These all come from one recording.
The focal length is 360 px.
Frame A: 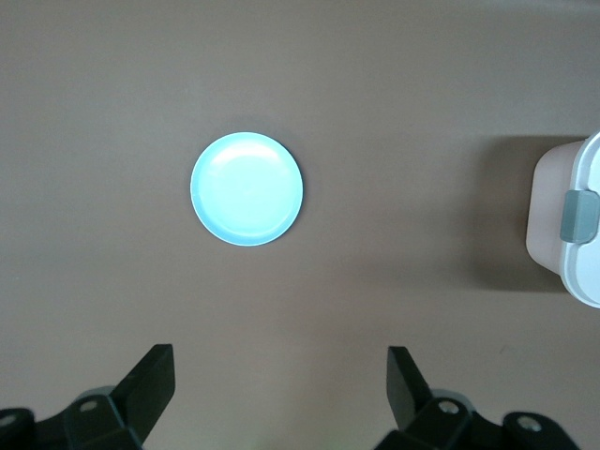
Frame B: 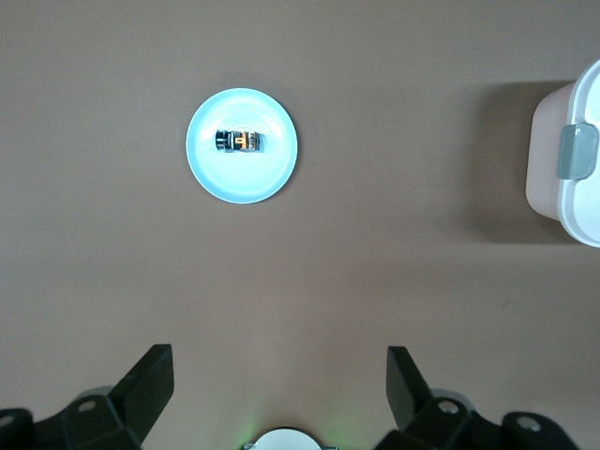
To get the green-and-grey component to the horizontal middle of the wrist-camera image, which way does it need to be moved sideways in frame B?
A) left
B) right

A) left

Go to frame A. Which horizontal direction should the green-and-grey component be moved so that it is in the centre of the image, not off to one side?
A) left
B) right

A) left

